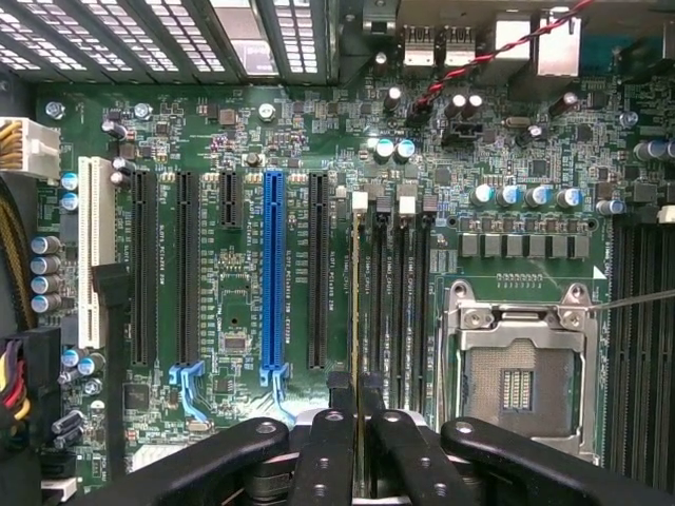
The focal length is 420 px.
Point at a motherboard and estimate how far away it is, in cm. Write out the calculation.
Position in the image: (306, 236)
Endpoints: (60, 288), (611, 273)
Size in pixels = sqrt((611 - 60)^2 + (288 - 273)^2) = 551 px
True size ≈ 26.6 cm
Depth = focal length * true size / size in pixels = 420 * 26.6 / 551 = 20.3 cm
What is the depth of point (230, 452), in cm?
8.8
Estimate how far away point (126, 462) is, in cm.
20.1
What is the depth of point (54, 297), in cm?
19.7
